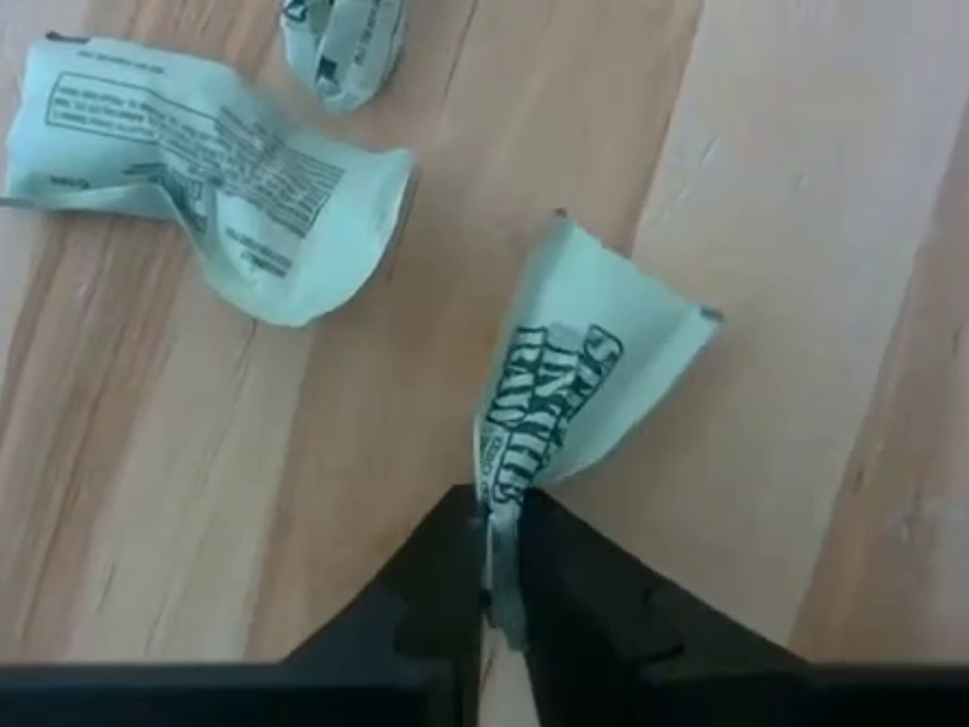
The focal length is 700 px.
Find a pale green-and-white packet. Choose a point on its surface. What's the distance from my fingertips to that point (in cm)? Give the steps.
Where the fingertips would meet: pixel (499, 518), depth: about 11.0 cm
Pale green-and-white packet: pixel (148, 137), depth: about 9.7 cm
Forward = object depth - fingertip depth = 9.7 - 11.0 = -1.3 cm
Right of the fingertips: about -5.0 cm
Down from the fingertips: about -5.5 cm
Distance = sqrt(forward^2 + right^2 + down^2) = sqrt((-1.3)^2 + (-5.0)^2 + (-5.5)^2) = 7.5 cm
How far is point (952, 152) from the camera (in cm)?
10.5
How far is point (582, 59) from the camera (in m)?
0.10
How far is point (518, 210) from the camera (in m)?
0.10
